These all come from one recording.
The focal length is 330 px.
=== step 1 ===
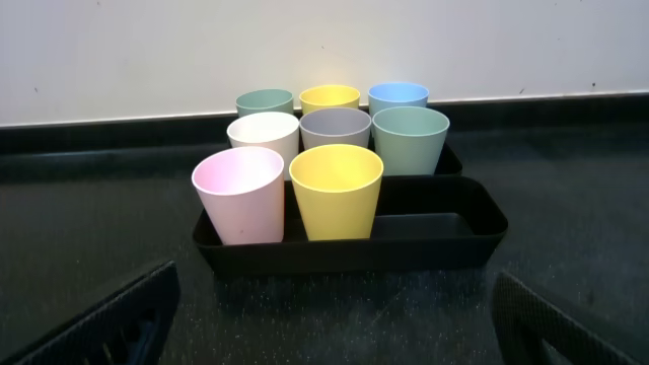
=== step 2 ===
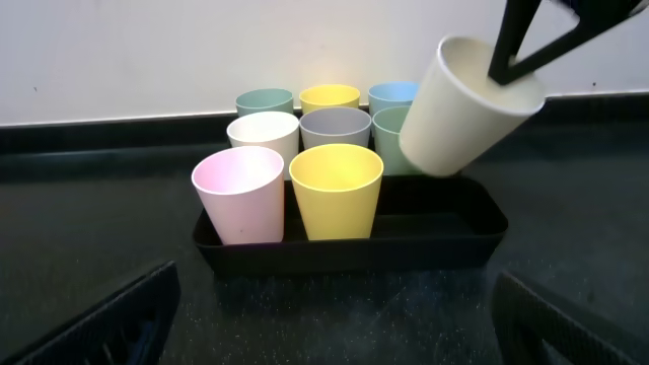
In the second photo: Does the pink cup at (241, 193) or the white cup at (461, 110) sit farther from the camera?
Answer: pink cup
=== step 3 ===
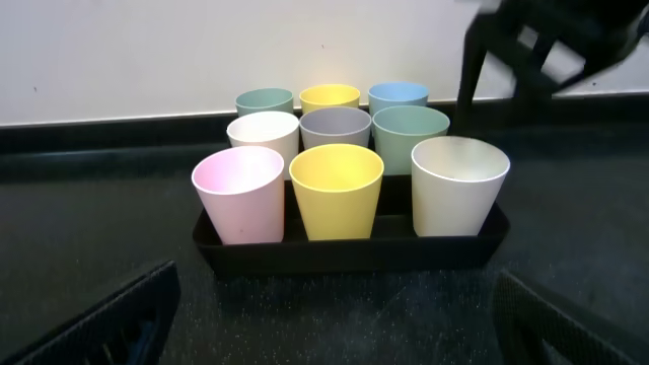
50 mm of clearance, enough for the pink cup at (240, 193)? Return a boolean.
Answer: False
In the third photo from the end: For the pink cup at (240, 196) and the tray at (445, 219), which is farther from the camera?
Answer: tray
